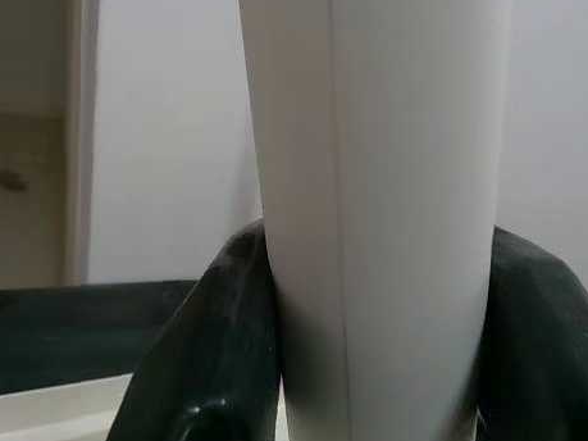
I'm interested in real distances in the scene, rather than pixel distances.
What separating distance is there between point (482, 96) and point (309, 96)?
0.067 feet

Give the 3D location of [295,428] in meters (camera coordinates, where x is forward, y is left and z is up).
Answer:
(0.083, 0.000, -0.033)

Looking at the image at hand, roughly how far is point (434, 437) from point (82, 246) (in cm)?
52.2

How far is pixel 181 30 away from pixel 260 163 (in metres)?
0.465

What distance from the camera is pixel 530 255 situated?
0.226ft

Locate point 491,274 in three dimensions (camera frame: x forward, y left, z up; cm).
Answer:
(7.0, -2.7, -0.7)

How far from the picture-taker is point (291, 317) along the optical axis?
7.3cm

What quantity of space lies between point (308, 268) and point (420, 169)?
0.063 ft

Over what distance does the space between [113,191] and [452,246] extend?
0.508 meters

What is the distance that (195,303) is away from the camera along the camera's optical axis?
68 mm

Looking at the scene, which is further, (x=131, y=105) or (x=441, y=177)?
(x=131, y=105)

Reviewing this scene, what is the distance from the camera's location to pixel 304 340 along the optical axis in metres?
0.073

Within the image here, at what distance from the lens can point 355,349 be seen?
0.067 metres

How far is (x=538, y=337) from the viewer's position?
5.9 cm

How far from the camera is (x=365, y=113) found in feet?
0.192

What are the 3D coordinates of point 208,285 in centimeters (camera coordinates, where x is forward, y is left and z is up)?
(7.1, 1.1, -0.9)

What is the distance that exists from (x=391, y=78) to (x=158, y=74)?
48.2 centimetres

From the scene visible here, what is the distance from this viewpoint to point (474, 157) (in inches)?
2.41

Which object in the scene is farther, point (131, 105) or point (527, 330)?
point (131, 105)

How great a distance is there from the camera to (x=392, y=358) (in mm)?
67

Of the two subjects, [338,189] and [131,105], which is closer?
[338,189]
